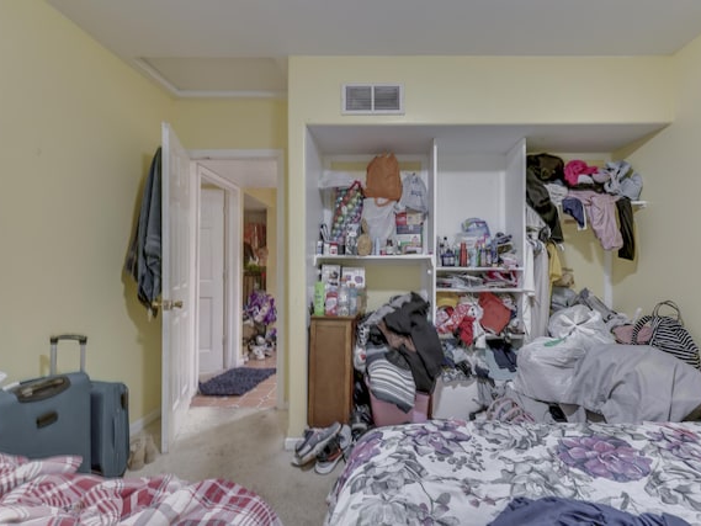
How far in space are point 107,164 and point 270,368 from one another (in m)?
2.72

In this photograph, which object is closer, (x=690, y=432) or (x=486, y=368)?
(x=690, y=432)

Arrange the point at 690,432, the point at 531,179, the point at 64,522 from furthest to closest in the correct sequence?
the point at 531,179 → the point at 690,432 → the point at 64,522

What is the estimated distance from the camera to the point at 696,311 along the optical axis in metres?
2.03

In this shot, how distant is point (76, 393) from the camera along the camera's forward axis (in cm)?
172

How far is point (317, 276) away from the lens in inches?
106

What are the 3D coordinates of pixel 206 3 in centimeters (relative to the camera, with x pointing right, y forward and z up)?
(-72, 180, 131)

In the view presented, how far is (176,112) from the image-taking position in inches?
116

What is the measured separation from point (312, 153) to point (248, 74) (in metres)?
0.78

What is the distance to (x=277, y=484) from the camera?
2014 millimetres

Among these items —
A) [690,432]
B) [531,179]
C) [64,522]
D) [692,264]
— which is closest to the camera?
[64,522]

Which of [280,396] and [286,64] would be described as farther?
[280,396]

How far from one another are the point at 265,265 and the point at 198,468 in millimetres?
3631

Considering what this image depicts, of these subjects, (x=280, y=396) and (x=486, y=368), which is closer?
(x=486, y=368)

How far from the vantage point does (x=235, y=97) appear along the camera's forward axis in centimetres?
291

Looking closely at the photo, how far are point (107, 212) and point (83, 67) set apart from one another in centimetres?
84

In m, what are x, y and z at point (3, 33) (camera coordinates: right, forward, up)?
(-1.57, 1.63, 1.04)

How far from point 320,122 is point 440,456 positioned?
1.97m

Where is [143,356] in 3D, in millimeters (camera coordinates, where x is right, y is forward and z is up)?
(-1537, 2663, -696)

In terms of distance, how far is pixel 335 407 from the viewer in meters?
2.36

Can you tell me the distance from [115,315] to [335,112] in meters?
1.97

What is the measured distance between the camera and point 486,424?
1.46 m

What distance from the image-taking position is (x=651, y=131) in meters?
2.34
